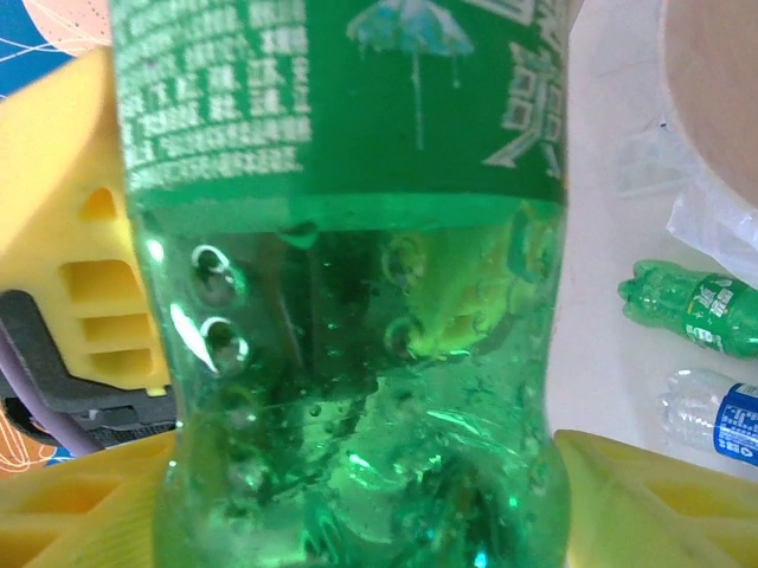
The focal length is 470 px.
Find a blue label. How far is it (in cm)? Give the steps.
Position in the image: (736, 428)
Edge pixels: (736, 385), (736, 458)
Size in the image = 458 - 385 = 73 px
True size ~ 5.1 cm
Distance = focal length * true size / size in the image = 470 * 5.1 / 73 = 32.8 cm
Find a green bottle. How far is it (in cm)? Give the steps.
Position in the image: (708, 308)
Edge pixels: (683, 336), (703, 273)
Size in the image = sqrt((703 - 683)**2 + (336 - 273)**2) = 66 px
True size ~ 5.4 cm
Distance = focal length * true size / size in the image = 470 * 5.4 / 66 = 38.5 cm
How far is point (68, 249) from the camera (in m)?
0.064
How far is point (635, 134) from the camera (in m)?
0.524
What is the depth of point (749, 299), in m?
0.340
